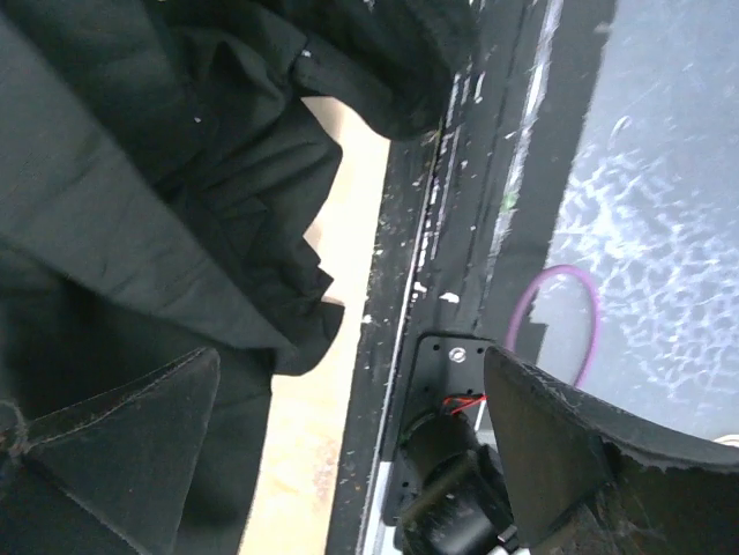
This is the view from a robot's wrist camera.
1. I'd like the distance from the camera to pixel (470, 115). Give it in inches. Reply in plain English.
Pixel (470, 115) has a depth from the camera of 13.1 inches.
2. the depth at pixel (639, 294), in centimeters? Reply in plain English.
The depth of pixel (639, 294) is 40.8 centimeters.
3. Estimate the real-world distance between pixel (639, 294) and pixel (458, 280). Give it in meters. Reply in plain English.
Measured point to point, pixel (639, 294) and pixel (458, 280) are 0.177 meters apart.
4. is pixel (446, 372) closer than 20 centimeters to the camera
no
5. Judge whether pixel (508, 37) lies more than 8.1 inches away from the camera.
yes
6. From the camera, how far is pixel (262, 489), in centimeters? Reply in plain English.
In this image, the depth of pixel (262, 489) is roughly 40.0 centimeters.
